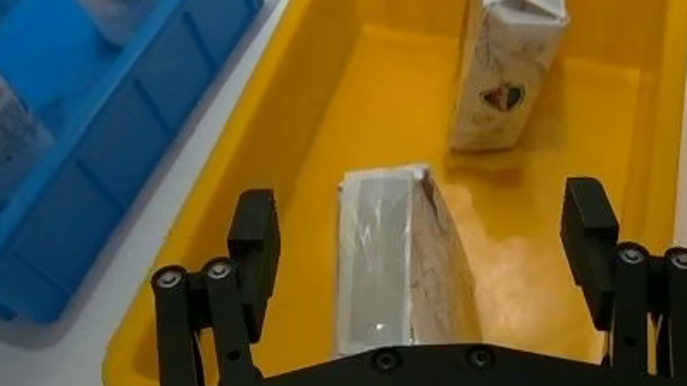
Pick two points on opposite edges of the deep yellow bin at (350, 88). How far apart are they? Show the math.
Physical size ≈ 17.7 cm
Edge pixels: (219, 140), (676, 179)
Size in pixels = √((676 - 219)² + (179 - 140)²) = 459 px
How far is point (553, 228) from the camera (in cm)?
31.2
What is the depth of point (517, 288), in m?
0.30
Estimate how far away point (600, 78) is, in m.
0.36
